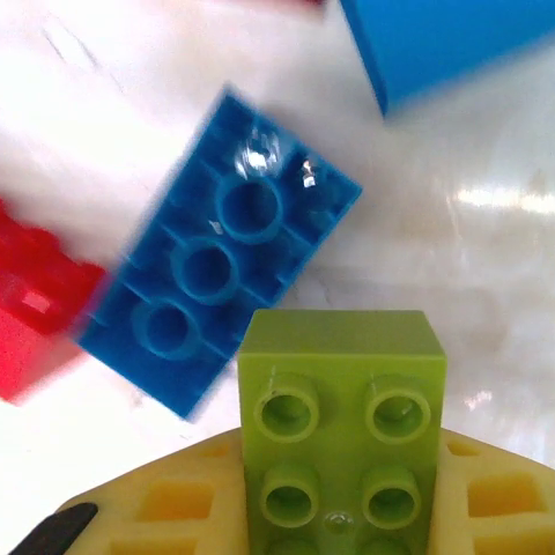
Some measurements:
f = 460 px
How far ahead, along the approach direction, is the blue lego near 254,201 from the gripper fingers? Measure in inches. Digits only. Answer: 1.0
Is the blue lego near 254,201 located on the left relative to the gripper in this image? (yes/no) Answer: Yes.
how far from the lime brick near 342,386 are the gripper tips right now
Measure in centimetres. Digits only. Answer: 3.8
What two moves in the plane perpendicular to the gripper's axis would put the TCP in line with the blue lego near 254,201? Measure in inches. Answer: left 0.5, then up 1.8
